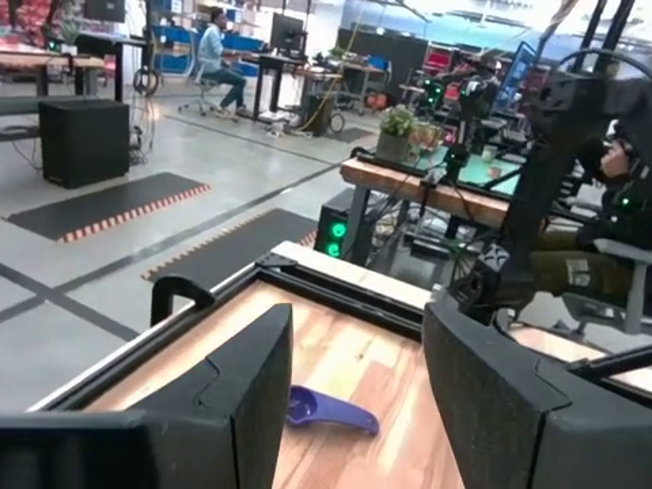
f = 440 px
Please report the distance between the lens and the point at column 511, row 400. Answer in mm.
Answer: 67
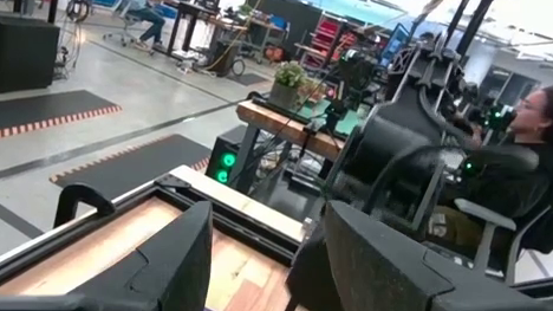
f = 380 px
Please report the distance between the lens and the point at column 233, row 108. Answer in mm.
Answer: 4926
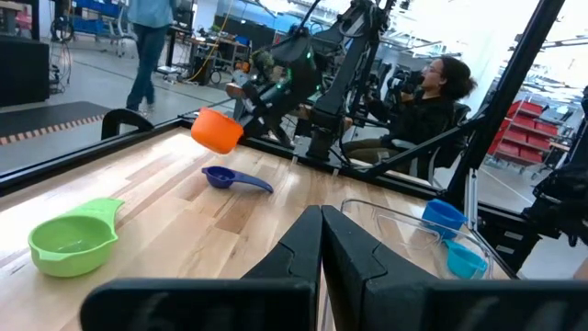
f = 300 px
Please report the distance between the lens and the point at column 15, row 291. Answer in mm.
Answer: 253
